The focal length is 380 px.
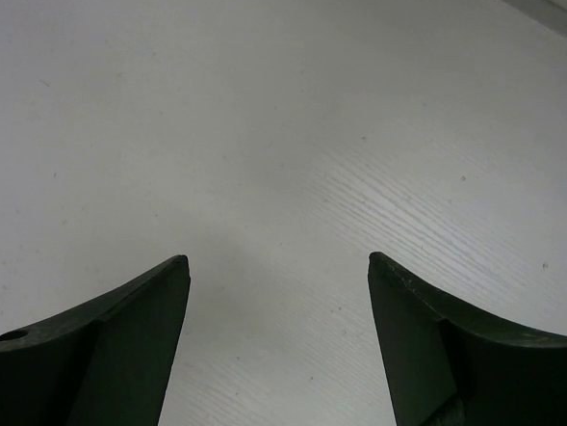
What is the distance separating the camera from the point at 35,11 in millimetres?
338

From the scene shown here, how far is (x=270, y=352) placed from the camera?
300 mm

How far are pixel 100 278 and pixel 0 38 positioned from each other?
0.761 ft

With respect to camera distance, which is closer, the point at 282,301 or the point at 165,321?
the point at 165,321

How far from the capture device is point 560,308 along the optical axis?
0.288 metres

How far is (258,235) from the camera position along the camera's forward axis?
0.308m

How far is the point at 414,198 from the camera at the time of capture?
0.991ft

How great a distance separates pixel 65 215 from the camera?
0.321m

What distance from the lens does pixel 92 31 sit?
33.3 centimetres

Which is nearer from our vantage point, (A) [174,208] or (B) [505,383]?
(B) [505,383]

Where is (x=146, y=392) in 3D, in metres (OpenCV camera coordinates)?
(-0.038, 0.050, 0.106)

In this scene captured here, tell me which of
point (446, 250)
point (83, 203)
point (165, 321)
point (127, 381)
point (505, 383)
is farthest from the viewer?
point (83, 203)

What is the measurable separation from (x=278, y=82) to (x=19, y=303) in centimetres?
28.3

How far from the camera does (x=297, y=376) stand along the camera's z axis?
0.976 ft

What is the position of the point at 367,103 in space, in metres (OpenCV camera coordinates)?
(0.069, -0.090, 0.311)

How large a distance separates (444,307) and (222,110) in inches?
10.61

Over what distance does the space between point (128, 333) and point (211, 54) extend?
0.283 metres

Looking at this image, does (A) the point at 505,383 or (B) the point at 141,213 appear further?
(B) the point at 141,213

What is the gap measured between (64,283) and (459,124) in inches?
13.76

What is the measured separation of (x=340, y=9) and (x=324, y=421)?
0.336 meters

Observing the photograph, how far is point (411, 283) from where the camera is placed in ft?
0.349

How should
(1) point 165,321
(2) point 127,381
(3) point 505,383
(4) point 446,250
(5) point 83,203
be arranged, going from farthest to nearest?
(5) point 83,203
(4) point 446,250
(1) point 165,321
(2) point 127,381
(3) point 505,383

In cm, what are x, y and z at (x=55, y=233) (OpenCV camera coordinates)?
(-19.1, 1.7, 32.0)
